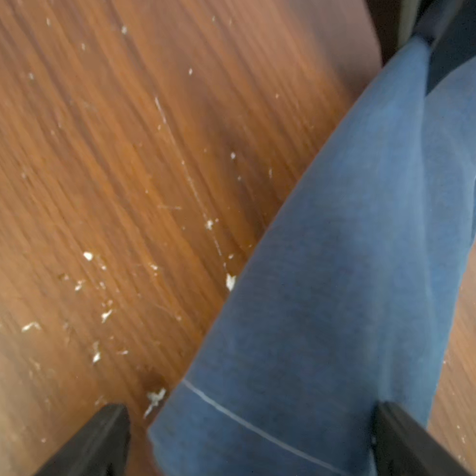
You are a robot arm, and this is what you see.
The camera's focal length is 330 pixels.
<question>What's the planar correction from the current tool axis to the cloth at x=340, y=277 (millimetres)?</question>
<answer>34 millimetres to the right, 33 millimetres up</answer>
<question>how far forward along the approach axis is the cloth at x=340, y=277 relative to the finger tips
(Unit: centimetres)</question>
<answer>~2.1 centimetres</answer>
